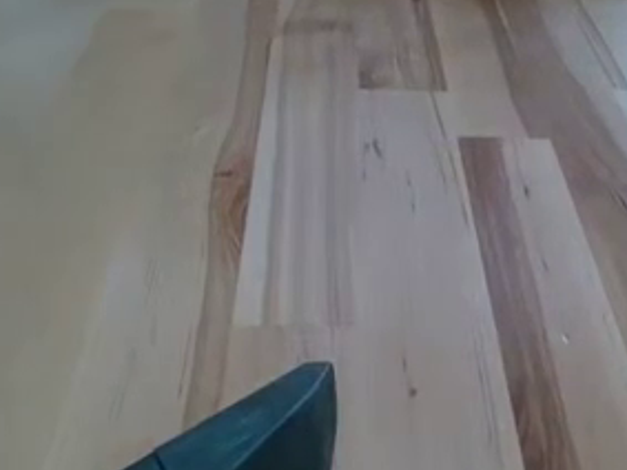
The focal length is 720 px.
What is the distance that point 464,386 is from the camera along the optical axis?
0.221 m

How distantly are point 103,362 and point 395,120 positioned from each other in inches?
6.67

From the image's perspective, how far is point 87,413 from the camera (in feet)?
0.727

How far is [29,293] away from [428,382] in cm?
13.4

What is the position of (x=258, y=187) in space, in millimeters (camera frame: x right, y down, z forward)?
(-20, -19, 300)

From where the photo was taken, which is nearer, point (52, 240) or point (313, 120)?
point (52, 240)

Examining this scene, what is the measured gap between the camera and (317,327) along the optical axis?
243mm

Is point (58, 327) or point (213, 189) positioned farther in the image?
point (213, 189)

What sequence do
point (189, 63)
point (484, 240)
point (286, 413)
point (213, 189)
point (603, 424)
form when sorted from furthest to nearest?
1. point (189, 63)
2. point (213, 189)
3. point (484, 240)
4. point (603, 424)
5. point (286, 413)

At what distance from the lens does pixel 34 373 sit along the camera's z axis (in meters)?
0.234

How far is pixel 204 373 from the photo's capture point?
0.756 ft

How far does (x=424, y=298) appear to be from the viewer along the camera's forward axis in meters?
0.251

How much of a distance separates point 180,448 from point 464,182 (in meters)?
0.239

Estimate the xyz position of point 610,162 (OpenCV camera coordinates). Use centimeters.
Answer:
(13.5, -3.3, 31.0)

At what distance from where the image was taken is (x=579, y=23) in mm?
416

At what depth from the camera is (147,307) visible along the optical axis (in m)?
0.253

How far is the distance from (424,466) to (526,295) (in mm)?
80

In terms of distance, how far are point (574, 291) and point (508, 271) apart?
0.026m

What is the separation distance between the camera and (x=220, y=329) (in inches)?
9.62

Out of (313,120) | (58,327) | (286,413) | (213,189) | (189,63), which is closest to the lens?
(286,413)

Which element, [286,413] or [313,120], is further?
[313,120]

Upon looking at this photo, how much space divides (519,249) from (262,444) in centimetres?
20.8

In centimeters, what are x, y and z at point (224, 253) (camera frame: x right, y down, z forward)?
(-3.0, 0.7, 27.1)
